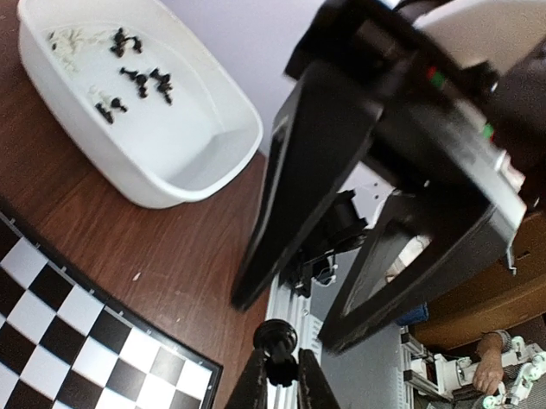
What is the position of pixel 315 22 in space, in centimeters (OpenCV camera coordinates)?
(1.1, -4.8, 6.6)

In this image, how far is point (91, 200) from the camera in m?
0.265

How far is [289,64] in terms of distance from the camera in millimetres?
105

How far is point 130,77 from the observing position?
376 mm

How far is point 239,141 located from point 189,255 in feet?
0.627

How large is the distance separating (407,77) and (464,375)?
105.5 cm

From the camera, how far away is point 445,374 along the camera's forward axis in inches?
28.83

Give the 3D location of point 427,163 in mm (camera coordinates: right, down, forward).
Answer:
(47, -13, 79)

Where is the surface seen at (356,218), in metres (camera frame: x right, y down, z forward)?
(0.120, 0.020, 0.409)

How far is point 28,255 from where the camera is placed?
0.589ft

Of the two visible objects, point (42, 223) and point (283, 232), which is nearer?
point (283, 232)

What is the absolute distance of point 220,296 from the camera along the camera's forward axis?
13.43 inches

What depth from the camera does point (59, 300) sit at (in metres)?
0.186

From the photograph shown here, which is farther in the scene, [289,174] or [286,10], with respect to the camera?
[286,10]

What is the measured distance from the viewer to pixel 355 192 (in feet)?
1.353

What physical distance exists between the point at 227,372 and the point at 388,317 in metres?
0.267

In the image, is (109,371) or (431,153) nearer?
(431,153)

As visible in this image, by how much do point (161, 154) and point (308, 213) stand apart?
0.340m

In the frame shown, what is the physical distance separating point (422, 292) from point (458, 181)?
0.125ft

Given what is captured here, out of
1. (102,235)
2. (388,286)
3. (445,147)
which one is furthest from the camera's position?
(102,235)

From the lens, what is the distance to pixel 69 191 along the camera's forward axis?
248 millimetres

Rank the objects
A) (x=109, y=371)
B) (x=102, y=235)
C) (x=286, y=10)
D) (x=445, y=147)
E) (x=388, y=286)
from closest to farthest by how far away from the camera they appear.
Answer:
(x=445, y=147)
(x=388, y=286)
(x=109, y=371)
(x=102, y=235)
(x=286, y=10)
